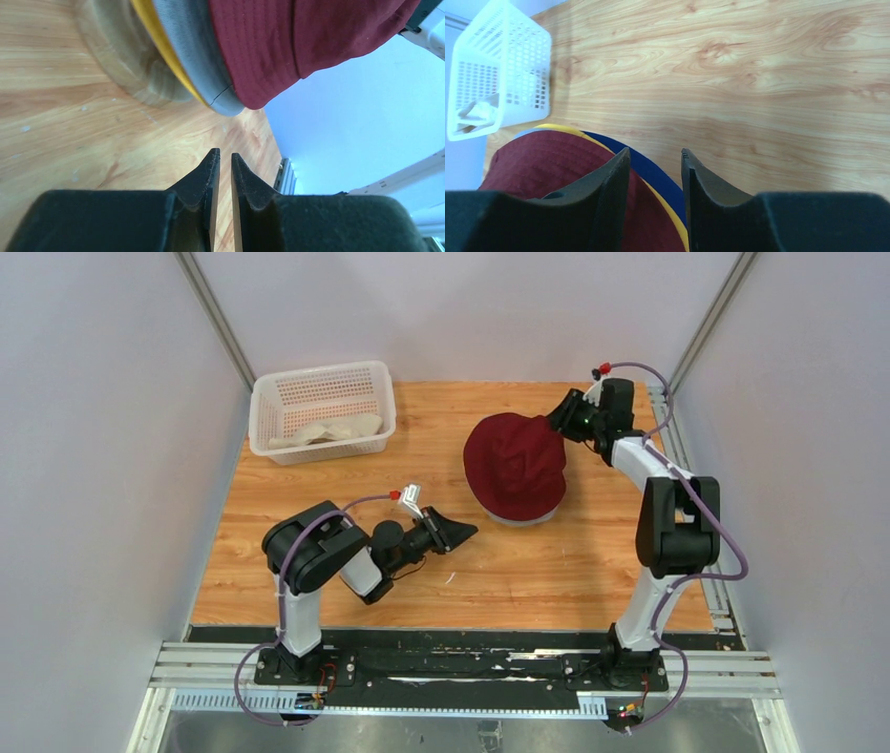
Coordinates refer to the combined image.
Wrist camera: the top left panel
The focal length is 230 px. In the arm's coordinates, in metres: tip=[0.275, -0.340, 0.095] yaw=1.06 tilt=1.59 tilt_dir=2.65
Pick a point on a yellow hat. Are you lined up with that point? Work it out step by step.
Yellow hat: at (157, 37)
Spot straight below the gripper: (134, 186)
Offset right in the picture ≈ -0.071 m (as if seen from straight overhead; perspective puts the point's pixel right of the landing spot)
Offset up in the picture ≈ 0.049 m
Picture right, in the arm's axes = (cos(yaw), sin(yaw)) = (cos(1.06), sin(1.06)) = (0.489, 0.872)
Picture up, in the arm's axes = (-sin(yaw), cos(yaw)) = (-0.872, 0.489)
Move = offset right × picture right + offset up × picture up = -0.071 × (0.489, 0.872) + 0.049 × (-0.872, 0.489) = (-0.077, -0.038) m
Target = tip + move = (0.275, -0.340) + (-0.077, -0.038) = (0.198, -0.378) m
Distance to move = √((-0.077)² + (-0.038)²) = 0.086 m
Lined up (within 0.02 m)? 0.086 ≥ 0.02, so no
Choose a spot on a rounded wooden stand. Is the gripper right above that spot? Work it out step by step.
Rounded wooden stand: at (126, 63)
Spot straight below the gripper: (134, 186)
Offset right in the picture ≈ -0.061 m
Offset up in the picture ≈ 0.077 m
Picture right, in the arm's axes = (cos(yaw), sin(yaw)) = (cos(1.06), sin(1.06)) = (0.489, 0.872)
Picture up, in the arm's axes = (-sin(yaw), cos(yaw)) = (-0.872, 0.489)
Move = offset right × picture right + offset up × picture up = -0.061 × (0.489, 0.872) + 0.077 × (-0.872, 0.489) = (-0.097, -0.016) m
Target = tip + move = (0.275, -0.340) + (-0.097, -0.016) = (0.178, -0.356) m
Distance to move = √((-0.097)² + (-0.016)²) = 0.098 m
Lined up (within 0.02 m)? 0.098 ≥ 0.02, so no
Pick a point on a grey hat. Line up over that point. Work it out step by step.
Grey hat: at (193, 52)
Spot straight below the gripper: (134, 186)
Offset right in the picture ≈ -0.052 m (as if seen from straight overhead; perspective puts the point's pixel right of the landing spot)
Offset up in the picture ≈ 0.048 m
Picture right, in the arm's axes = (cos(yaw), sin(yaw)) = (cos(1.06), sin(1.06)) = (0.489, 0.872)
Picture up, in the arm's axes = (-sin(yaw), cos(yaw)) = (-0.872, 0.489)
Move = offset right × picture right + offset up × picture up = -0.052 × (0.489, 0.872) + 0.048 × (-0.872, 0.489) = (-0.067, -0.022) m
Target = tip + move = (0.275, -0.340) + (-0.067, -0.022) = (0.208, -0.362) m
Distance to move = √((-0.067)² + (-0.022)²) = 0.071 m
Lined up before the move (within 0.02 m)? 0.071 ≥ 0.02, so no
